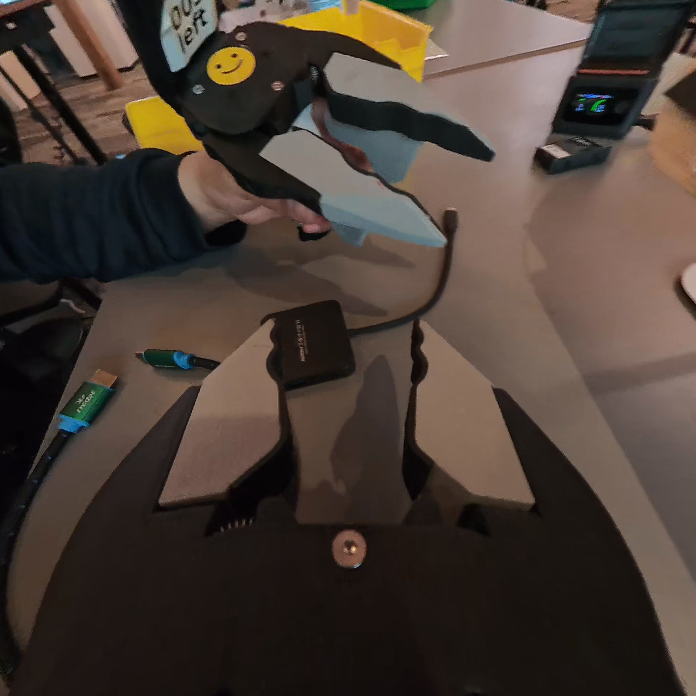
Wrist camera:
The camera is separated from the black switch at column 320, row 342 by 198 mm.
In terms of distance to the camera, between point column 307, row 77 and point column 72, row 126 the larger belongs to point column 72, row 126.
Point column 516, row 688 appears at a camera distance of 37 mm.
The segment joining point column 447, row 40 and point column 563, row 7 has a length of 4771 mm.
